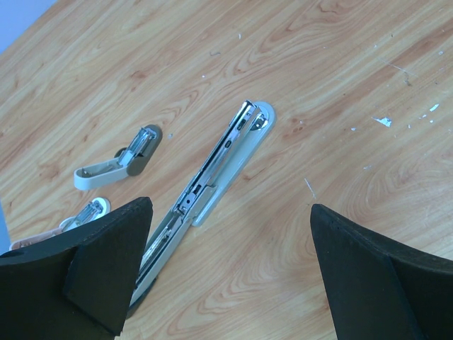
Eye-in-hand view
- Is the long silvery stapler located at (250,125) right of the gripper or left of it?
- Right
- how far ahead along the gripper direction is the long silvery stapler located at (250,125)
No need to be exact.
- 6 inches
